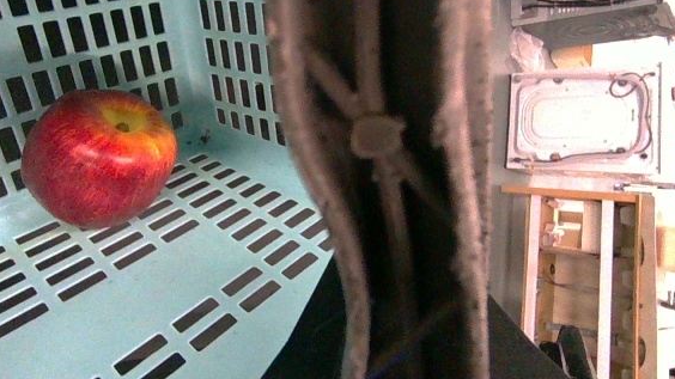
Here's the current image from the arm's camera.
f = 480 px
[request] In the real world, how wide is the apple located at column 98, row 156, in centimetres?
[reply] Probably around 7.2 cm.
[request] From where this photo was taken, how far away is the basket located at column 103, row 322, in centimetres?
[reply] Looks like 23.4 cm.
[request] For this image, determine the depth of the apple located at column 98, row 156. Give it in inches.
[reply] Depth: 9.5 in.
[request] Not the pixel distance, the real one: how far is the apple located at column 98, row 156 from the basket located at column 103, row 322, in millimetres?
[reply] It comes to 82 mm.
